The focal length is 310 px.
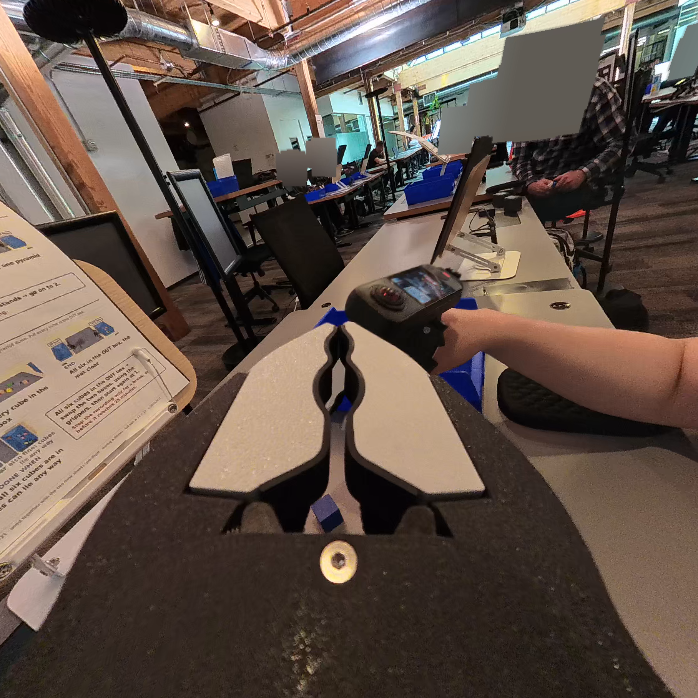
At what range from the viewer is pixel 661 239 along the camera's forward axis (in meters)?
2.289

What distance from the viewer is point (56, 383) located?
326 millimetres

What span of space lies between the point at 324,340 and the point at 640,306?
1.961 meters

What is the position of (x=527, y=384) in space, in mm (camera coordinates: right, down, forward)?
(262, 52, 462)

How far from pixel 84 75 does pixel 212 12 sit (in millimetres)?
2040

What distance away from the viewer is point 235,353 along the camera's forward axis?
89.78 inches

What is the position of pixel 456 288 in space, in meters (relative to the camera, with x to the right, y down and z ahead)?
(0.086, -0.050, 0.251)

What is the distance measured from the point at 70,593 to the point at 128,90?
658.7cm

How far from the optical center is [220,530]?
2.24 inches

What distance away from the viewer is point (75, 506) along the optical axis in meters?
0.294

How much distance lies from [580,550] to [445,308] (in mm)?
210

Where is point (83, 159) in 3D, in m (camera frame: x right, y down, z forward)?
(-2.007, -1.435, 2.272)

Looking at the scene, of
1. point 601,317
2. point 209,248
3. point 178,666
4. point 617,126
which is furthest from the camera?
point 617,126

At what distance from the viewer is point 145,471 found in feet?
0.216

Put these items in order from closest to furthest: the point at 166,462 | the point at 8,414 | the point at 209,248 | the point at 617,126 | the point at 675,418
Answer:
1. the point at 166,462
2. the point at 8,414
3. the point at 675,418
4. the point at 209,248
5. the point at 617,126

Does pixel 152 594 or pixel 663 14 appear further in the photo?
pixel 663 14

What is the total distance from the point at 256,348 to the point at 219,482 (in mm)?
767

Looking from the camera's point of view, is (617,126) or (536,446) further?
(617,126)

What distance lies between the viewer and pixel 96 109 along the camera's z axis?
4027 mm

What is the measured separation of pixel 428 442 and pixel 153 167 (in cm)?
215.8

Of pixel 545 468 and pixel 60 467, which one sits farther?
pixel 545 468

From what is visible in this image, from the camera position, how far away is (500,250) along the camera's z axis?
3.310 ft

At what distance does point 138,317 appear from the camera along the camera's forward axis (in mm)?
418
